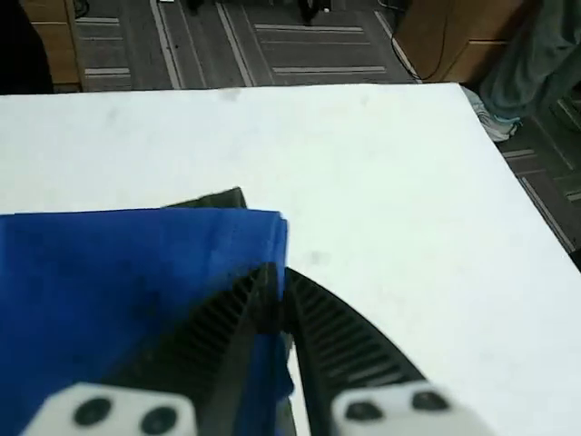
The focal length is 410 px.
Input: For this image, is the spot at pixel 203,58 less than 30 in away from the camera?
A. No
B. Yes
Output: A
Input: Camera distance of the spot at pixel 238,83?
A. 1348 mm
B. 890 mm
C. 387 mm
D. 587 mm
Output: A
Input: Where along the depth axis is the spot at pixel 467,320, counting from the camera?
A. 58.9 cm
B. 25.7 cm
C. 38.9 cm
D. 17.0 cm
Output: B
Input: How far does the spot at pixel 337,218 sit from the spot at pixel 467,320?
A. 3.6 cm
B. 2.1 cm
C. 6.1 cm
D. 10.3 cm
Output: D
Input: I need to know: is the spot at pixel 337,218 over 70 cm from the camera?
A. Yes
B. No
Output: B
